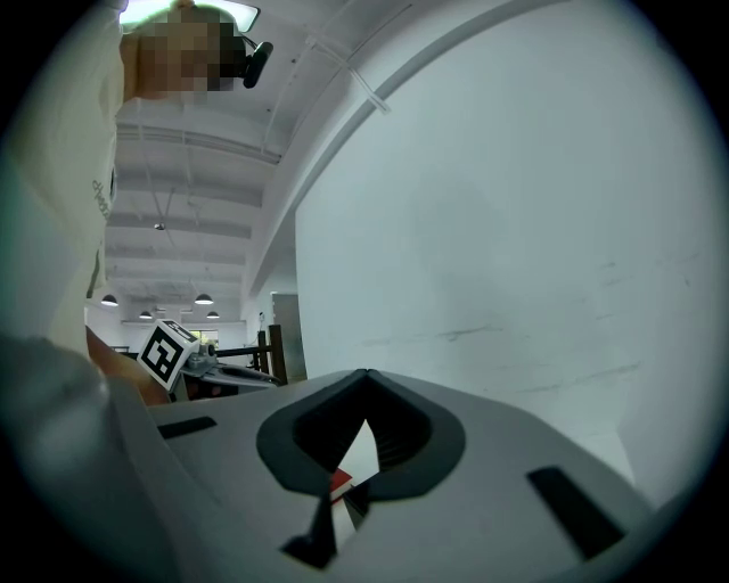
1. Calculate the distance from the spot at pixel (x=512, y=267) to the spot at pixel (x=218, y=253). (Unit: m) Return JSON.
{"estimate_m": 5.879}
2. Calculate the distance from the spot at pixel (x=278, y=205) to the spot at pixel (x=361, y=198). (Unit: m) Return JSON.
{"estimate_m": 1.428}
3. Calculate the distance from the spot at pixel (x=221, y=385) to the spot at pixel (x=418, y=187). (Unit: m) Return JSON.
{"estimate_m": 0.622}
